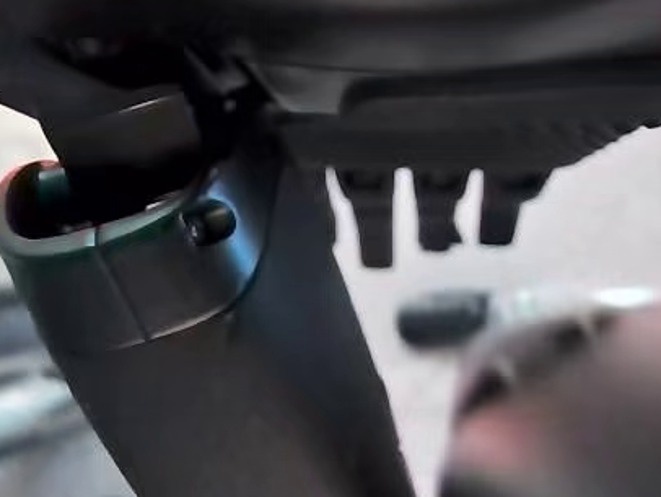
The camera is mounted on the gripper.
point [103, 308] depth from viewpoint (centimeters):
6.4
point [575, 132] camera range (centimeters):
6.5
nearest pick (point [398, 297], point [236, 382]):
point [236, 382]
